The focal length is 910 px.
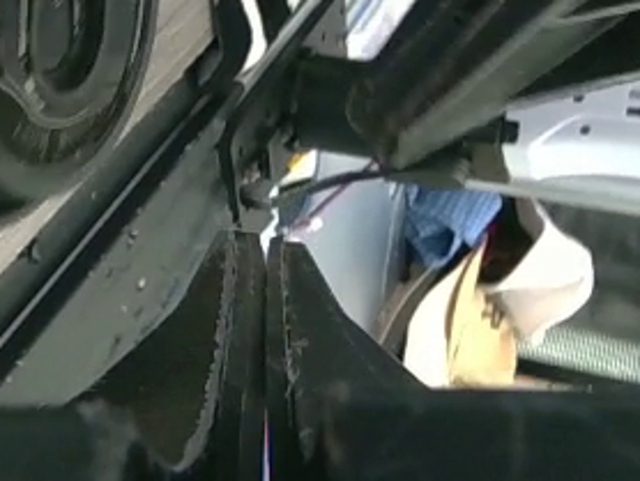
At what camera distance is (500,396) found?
0.119 ft

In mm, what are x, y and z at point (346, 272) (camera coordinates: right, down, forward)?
(22, 26, 803)

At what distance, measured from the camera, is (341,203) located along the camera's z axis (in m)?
0.74

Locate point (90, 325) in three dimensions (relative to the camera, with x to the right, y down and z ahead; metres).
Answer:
(-0.102, 0.037, 0.404)

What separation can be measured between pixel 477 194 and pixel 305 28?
0.42 metres

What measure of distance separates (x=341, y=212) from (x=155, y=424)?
0.68 m

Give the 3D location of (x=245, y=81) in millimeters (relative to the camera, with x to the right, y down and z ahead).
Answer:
(-44, -93, 519)

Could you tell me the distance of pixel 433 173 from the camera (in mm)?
525

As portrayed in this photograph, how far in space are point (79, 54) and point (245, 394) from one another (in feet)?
0.33

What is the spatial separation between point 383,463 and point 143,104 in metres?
0.39

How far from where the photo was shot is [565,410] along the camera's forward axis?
0.04 m

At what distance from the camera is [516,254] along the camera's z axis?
41.72 inches

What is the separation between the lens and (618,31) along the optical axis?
0.18 m

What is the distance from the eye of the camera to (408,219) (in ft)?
3.20

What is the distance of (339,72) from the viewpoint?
558mm

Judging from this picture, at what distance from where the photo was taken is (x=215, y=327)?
0.10m
